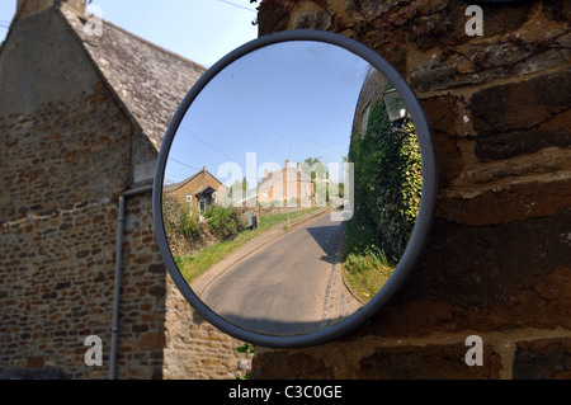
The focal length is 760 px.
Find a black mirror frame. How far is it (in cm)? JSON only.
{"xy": [416, 232], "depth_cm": 134.2}
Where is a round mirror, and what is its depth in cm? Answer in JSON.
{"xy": [293, 188], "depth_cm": 151.0}
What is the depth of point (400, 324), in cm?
139.9
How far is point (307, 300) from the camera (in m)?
1.439
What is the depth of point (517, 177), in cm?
136.0
